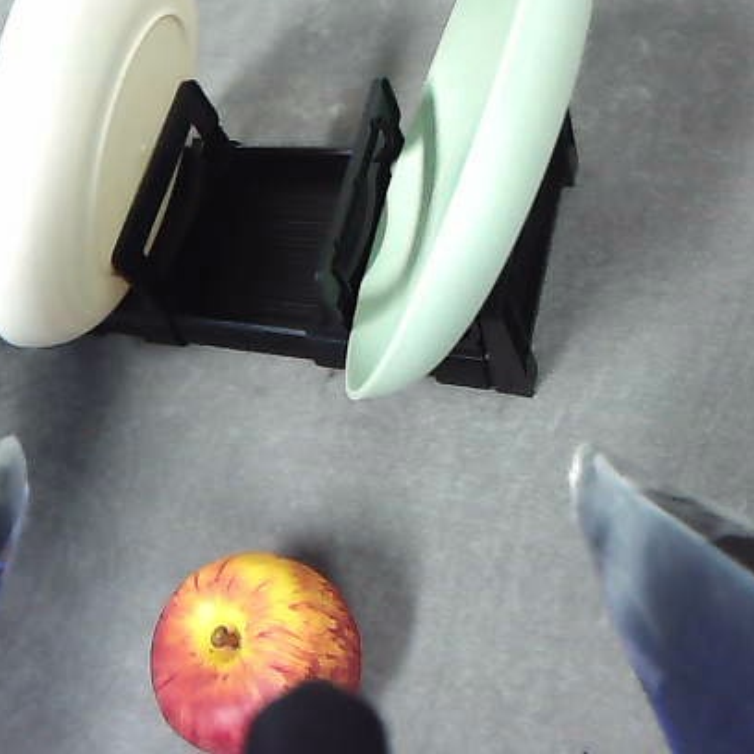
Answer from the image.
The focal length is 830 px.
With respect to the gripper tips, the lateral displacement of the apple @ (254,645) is 1.6 centimetres to the left.
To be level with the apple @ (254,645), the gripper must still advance 10.6 centimetres.
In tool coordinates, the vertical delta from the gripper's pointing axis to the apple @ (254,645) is 13.6 centimetres down.
